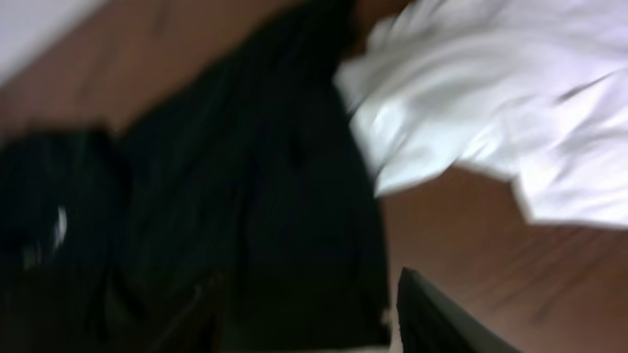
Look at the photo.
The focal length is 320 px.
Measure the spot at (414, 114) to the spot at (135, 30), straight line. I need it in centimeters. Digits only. 33.7
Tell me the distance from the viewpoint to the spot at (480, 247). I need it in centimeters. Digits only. 26.5
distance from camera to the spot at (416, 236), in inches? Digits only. 11.0
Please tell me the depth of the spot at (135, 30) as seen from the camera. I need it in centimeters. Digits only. 37.6
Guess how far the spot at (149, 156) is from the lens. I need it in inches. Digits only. 14.2
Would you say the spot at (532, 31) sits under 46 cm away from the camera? Yes.
